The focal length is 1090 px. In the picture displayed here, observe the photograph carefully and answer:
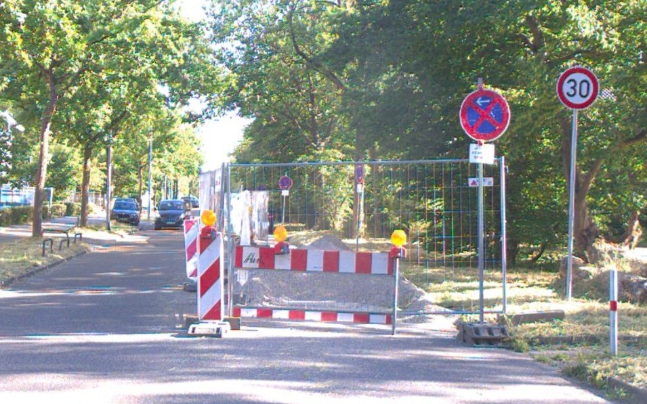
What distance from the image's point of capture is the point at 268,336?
12.8 m

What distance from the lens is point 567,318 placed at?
13650 mm

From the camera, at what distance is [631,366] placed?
1011 centimetres

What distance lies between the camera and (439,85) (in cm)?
2622

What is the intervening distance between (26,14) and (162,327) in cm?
1201

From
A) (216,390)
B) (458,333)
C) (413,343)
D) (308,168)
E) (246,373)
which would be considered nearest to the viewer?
(216,390)

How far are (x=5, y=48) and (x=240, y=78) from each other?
102 feet

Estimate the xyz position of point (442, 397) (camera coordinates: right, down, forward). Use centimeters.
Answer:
(96, 153, 909)

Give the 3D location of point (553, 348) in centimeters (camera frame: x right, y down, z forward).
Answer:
(254, 156, 1256)

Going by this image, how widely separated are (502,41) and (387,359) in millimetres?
14186

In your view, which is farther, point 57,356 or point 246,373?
point 57,356

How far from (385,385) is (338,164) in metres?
42.3

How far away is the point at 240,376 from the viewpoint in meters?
9.71

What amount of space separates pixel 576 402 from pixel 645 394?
0.68 meters

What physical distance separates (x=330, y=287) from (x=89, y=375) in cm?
912

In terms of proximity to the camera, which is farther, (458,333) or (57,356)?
(458,333)

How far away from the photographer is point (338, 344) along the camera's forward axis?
1233cm

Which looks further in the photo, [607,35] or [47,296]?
[607,35]

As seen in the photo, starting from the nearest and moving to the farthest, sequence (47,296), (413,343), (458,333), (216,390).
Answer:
(216,390), (413,343), (458,333), (47,296)

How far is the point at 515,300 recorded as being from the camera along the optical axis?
51.5ft

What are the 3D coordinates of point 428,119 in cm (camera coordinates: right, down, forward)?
(260, -198, 2780)

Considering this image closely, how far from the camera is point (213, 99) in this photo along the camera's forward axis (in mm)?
49137

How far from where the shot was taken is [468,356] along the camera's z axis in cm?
1171
